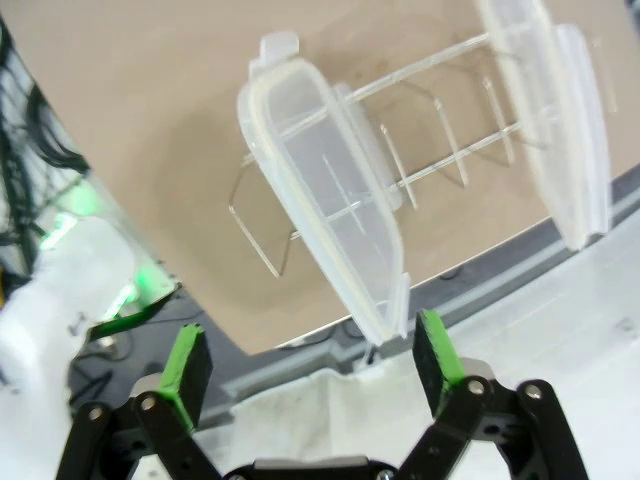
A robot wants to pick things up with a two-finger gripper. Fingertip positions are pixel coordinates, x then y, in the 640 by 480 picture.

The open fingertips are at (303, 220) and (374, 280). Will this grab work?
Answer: No

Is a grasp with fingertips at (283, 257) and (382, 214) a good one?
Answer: Yes

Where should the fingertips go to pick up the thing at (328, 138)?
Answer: [[300, 242], [397, 128]]

